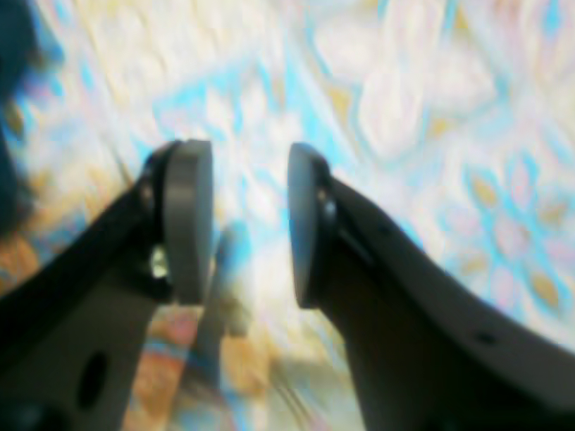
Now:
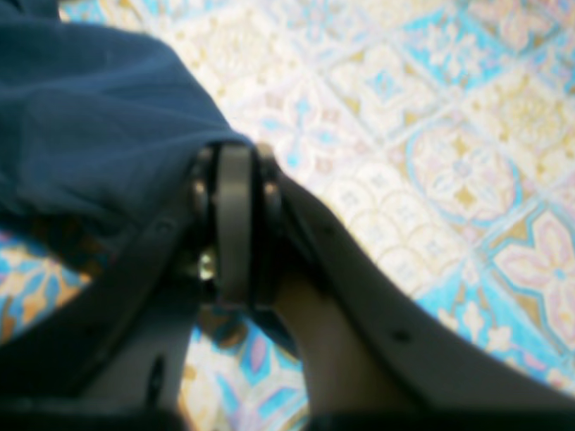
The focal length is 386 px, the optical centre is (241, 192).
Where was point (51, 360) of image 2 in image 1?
on the gripper
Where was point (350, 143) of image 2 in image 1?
out of view
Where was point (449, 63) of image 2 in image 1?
out of view
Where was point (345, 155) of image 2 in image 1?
out of view
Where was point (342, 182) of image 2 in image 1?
out of view
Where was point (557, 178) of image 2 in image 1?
out of view
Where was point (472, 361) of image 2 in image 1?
on the gripper
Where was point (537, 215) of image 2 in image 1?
out of view
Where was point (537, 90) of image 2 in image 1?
out of view
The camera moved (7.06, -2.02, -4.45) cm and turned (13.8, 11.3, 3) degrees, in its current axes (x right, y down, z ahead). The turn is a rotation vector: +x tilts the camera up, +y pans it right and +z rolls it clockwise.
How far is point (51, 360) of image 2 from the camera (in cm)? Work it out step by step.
Match in image 1: it moves with the camera, so can't triangulate
Estimated depth ≈ 5.2 cm
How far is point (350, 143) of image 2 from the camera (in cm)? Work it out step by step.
Match in image 1: out of view, so can't triangulate
Estimated depth ≈ 28.4 cm
